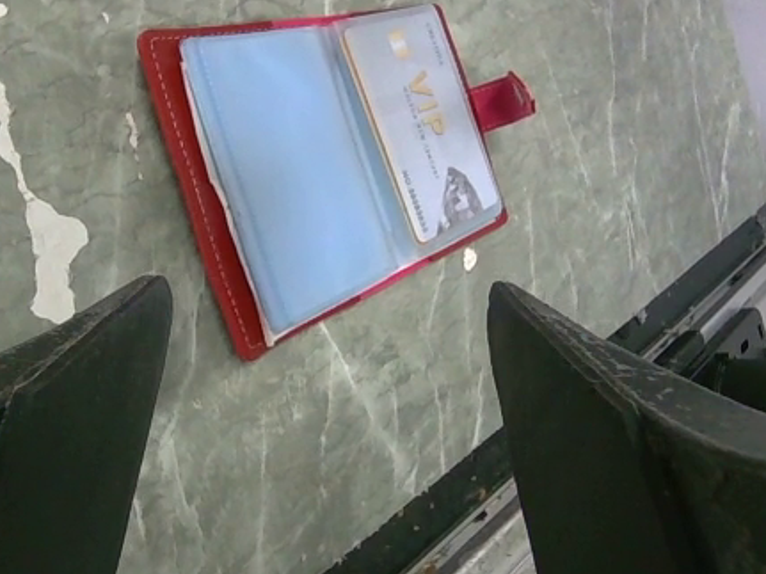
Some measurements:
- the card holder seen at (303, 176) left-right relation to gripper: Left.
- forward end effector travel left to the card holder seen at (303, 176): 7.9 centimeters.
